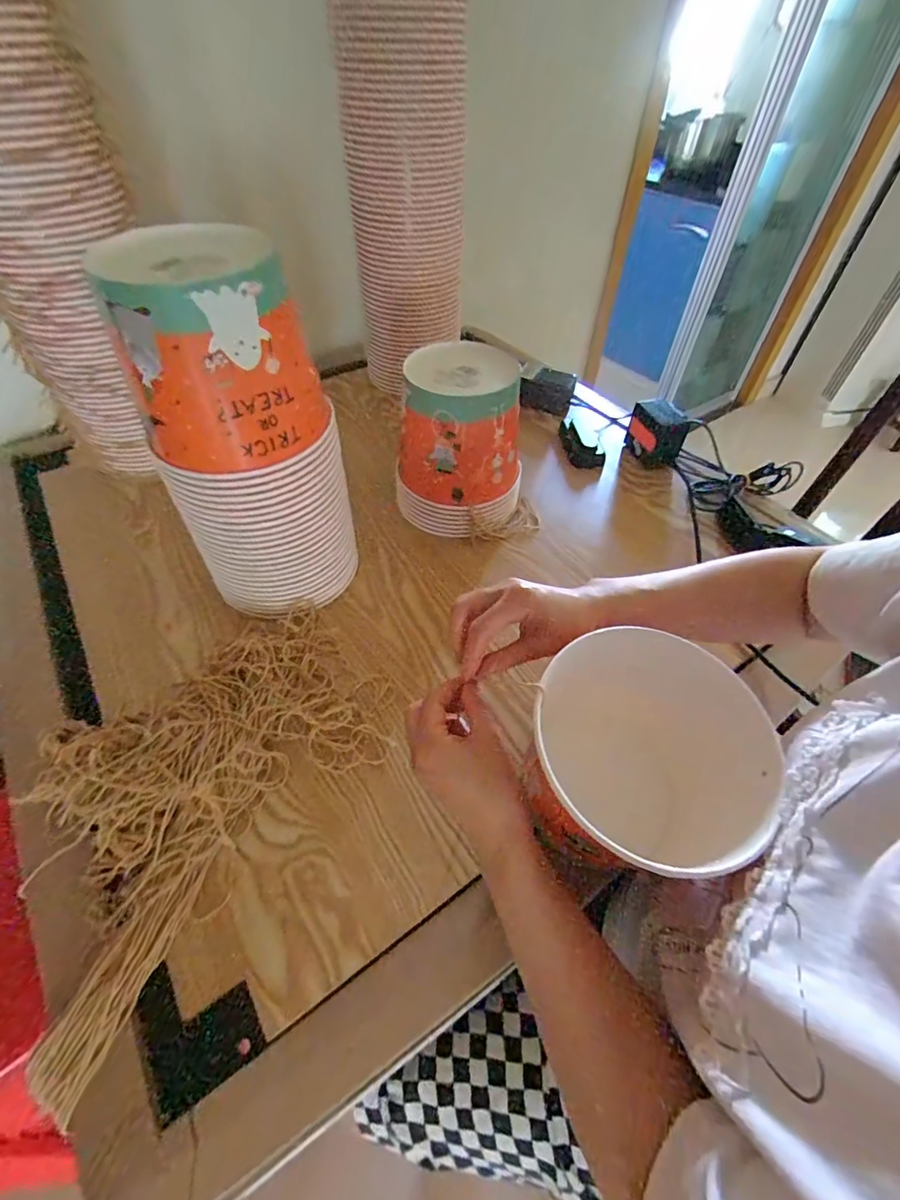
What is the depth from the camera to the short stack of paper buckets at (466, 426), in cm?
59.6
